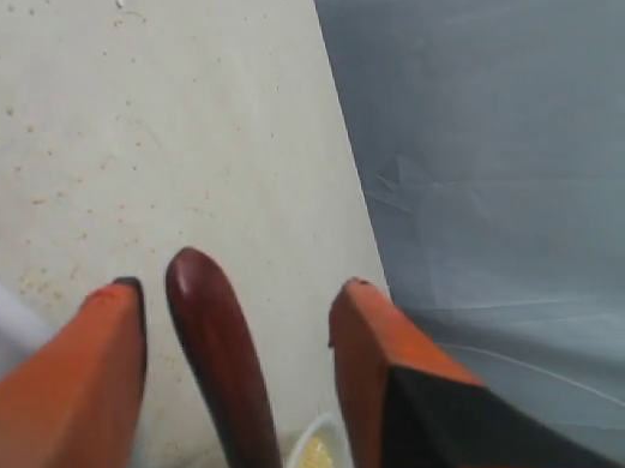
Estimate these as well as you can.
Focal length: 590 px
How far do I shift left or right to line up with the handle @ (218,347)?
0.2 in to the left, roughly.
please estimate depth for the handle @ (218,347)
Looks like 4.0 in.
